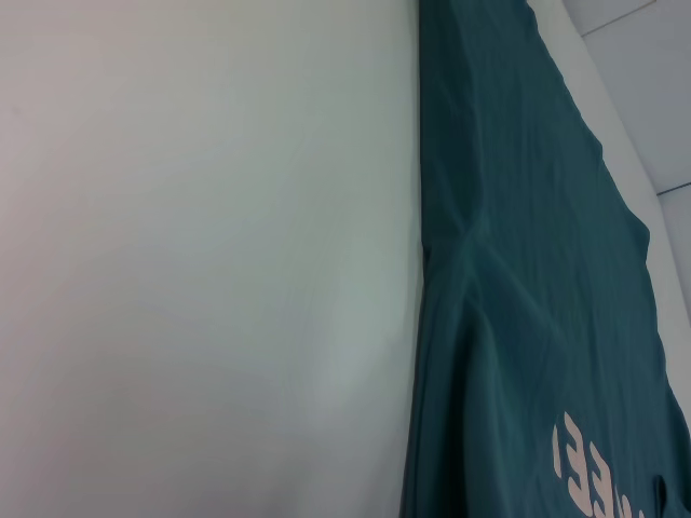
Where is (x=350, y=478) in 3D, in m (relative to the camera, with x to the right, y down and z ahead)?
(0.004, 0.066, 0.203)

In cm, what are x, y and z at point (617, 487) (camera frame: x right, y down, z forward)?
(18.2, 14.7, 43.6)

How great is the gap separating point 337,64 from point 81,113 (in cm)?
14.7

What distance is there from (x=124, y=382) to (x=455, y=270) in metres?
0.18

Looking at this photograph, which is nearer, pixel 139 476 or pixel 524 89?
pixel 139 476

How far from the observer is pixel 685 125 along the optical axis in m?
1.12

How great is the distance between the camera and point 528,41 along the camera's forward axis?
64.7cm

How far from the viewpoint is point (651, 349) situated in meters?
0.69

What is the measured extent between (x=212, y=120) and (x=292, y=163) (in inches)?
1.50

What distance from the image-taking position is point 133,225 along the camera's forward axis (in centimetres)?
16.1

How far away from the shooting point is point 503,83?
0.52 m

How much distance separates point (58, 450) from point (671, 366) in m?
0.78

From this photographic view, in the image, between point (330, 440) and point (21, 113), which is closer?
point (21, 113)

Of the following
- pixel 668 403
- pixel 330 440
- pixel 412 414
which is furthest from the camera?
pixel 668 403

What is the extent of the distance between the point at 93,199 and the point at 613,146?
3.025 feet

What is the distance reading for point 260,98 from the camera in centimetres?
22.5

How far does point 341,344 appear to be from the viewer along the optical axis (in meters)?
0.22

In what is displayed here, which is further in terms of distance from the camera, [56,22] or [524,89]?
[524,89]

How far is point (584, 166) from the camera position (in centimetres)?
69.1

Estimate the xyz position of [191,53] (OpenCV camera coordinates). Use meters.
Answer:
(-0.045, -0.064, 0.201)

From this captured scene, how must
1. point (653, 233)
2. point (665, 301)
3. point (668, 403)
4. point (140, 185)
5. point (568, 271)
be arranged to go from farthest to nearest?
point (653, 233) → point (665, 301) → point (668, 403) → point (568, 271) → point (140, 185)

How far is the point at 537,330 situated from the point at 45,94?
28.4 centimetres

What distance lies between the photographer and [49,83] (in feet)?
0.50
